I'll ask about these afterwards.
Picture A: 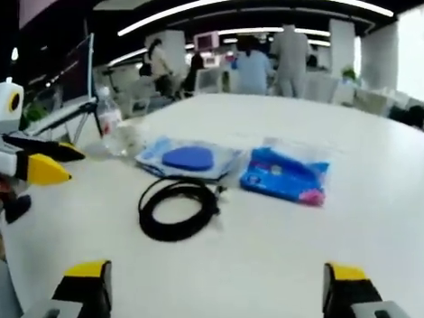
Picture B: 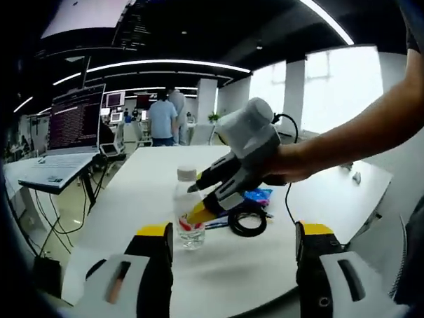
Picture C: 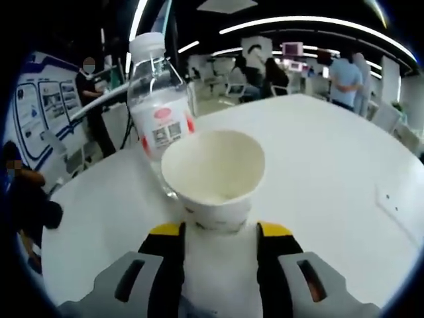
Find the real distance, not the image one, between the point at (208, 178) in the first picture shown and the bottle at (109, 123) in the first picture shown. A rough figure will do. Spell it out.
Twenty-eight centimetres

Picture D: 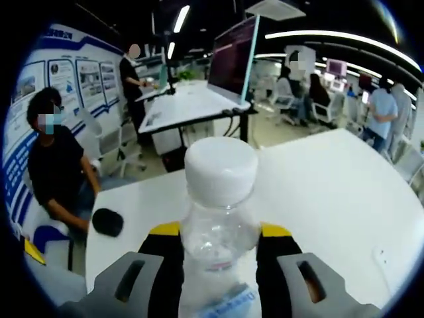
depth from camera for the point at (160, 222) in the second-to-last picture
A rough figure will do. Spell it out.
Fourteen centimetres

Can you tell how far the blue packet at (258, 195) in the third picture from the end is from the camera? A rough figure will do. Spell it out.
Forty-three centimetres

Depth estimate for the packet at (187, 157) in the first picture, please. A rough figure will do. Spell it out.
Thirty-seven centimetres

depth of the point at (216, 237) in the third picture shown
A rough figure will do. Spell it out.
Twelve centimetres

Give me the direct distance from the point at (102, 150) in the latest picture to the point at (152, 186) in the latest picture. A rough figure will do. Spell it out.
One hundred thirty-one centimetres

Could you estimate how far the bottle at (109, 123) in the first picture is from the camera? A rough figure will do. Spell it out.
Forty centimetres

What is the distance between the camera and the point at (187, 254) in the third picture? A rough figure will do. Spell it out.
Eleven centimetres

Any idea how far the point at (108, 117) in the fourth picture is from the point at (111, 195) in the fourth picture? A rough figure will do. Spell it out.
Two hundred ninety-eight centimetres

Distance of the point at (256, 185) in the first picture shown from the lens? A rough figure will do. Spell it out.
Twenty-eight centimetres

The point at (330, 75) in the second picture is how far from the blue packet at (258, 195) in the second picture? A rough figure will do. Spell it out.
Two hundred ninety-eight centimetres

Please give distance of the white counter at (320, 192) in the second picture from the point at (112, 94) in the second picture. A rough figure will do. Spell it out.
Three hundred ninety-eight centimetres

